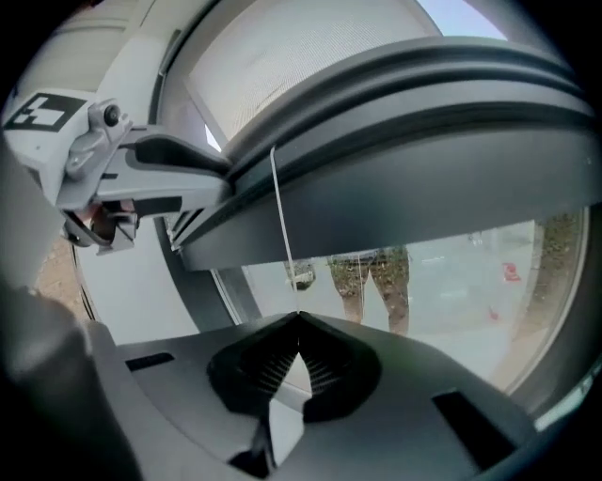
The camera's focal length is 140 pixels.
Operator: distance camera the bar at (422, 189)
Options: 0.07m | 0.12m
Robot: 0.07m
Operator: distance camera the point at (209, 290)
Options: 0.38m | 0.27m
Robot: 0.38m
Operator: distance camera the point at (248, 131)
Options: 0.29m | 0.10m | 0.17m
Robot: 0.10m
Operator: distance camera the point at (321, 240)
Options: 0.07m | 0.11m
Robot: 0.11m
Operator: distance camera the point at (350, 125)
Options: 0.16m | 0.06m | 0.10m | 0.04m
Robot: 0.06m
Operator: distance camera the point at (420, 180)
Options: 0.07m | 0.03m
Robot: 0.07m
